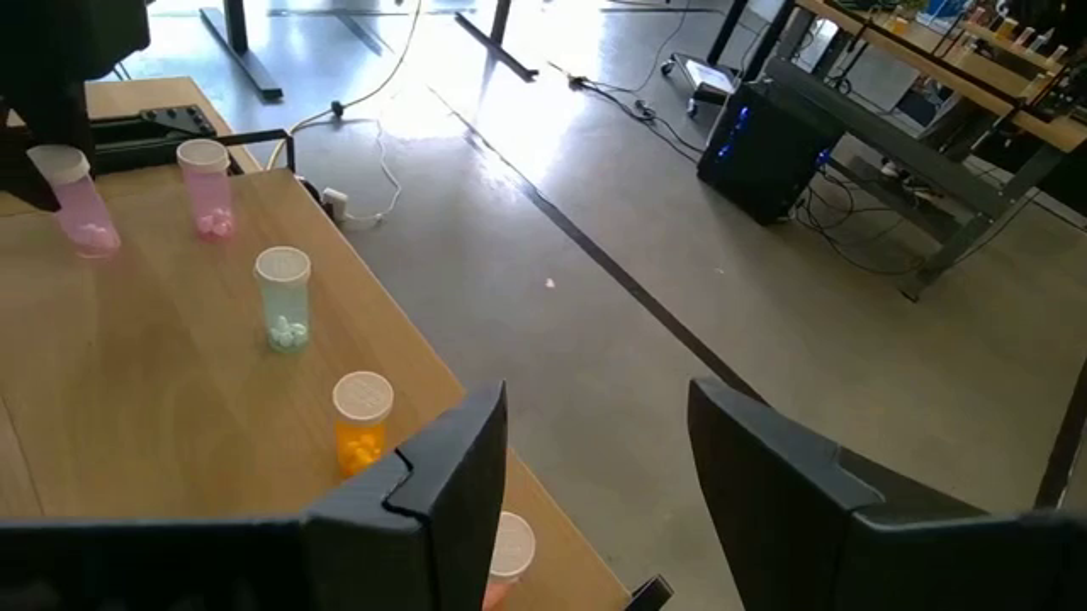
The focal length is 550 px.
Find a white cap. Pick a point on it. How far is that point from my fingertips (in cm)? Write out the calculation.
Where the fingertips would meet: pixel (608, 399), depth ≈ 10.9 cm
White cap: pixel (364, 389), depth ≈ 25.2 cm
Ahead = object depth - fingertip depth = 25.2 - 10.9 = 14.3 cm
Right of the fingertips ≈ -9.8 cm
Down from the fingertips ≈ 2.0 cm
Straight-line distance = √(ahead² + right² + down²) = √(14.3² + (-9.8)² + 2.0²) = 17.5 cm
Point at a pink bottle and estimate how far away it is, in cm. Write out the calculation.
Pixel: (201, 153)
Opposite edges: (198, 140), (224, 240)
Size in the image = √((224 - 198)² + (240 - 140)²) = 103 px
Real size ≈ 6.6 cm
Depth = focal length × real size / size in the image = 550 × 6.6 / 103 = 35.2 cm
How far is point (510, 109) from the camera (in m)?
2.686
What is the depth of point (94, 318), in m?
0.301
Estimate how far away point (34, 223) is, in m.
0.330
